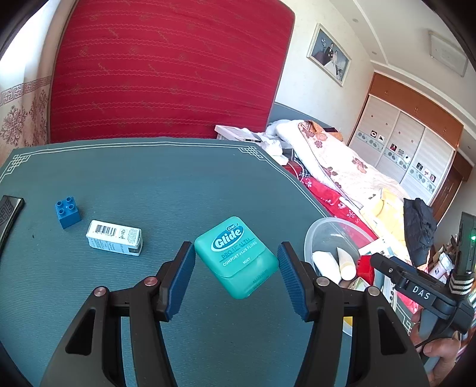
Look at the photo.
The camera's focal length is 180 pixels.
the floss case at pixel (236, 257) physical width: 1.8 in.
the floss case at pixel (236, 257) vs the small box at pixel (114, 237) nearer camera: The floss case.
